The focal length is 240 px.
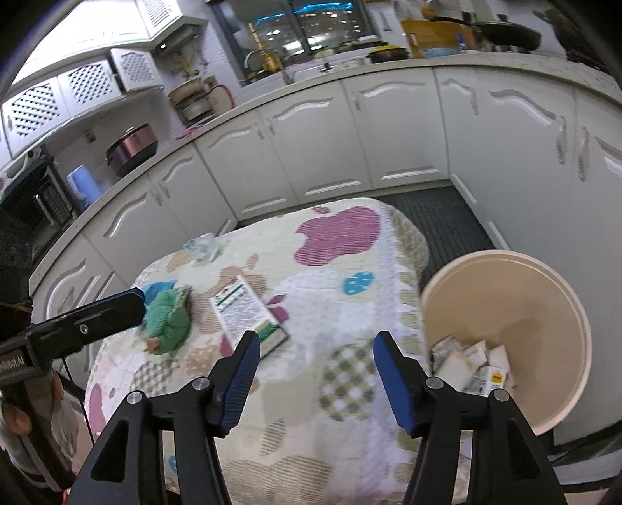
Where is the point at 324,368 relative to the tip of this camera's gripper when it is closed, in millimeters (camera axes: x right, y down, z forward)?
(9, 43, 68)

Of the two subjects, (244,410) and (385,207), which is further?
(385,207)

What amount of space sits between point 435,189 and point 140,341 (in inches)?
57.41

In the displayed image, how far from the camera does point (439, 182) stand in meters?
1.174

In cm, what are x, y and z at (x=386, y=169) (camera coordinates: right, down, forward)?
(41.0, -59.5, 119.6)

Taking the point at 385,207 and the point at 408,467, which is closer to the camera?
the point at 408,467

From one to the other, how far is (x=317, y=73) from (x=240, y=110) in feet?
1.999

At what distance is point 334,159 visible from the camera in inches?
47.11

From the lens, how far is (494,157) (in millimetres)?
559

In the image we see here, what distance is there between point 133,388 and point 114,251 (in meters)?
0.744

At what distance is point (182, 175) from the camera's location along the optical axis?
3.573 ft

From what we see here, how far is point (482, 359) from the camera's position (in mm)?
384

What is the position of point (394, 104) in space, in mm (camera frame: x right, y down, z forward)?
(403, -846, 907)

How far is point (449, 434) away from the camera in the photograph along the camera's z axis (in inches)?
1.92

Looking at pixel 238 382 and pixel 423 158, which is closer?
pixel 238 382

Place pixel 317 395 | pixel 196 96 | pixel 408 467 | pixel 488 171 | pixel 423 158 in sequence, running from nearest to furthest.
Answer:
1. pixel 408 467
2. pixel 317 395
3. pixel 488 171
4. pixel 423 158
5. pixel 196 96

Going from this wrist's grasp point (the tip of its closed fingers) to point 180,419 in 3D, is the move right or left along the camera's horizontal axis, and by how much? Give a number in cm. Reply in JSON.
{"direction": "left", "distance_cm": 4.1}

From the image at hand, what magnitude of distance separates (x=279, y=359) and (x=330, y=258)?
13.7cm

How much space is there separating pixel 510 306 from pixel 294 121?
1.215 m

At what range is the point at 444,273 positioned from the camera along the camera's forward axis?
0.294 m

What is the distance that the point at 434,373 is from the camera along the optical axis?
1.176 feet

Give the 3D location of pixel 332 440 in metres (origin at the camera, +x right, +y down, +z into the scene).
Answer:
(0.015, 0.124, 0.150)

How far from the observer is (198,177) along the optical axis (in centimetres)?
122.2

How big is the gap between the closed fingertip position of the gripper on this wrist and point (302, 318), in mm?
116

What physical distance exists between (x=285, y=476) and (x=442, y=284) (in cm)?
29.4

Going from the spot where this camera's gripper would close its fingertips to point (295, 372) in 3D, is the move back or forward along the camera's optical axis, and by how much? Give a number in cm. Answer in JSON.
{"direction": "forward", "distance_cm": 7.5}

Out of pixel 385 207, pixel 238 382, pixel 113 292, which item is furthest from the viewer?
pixel 113 292
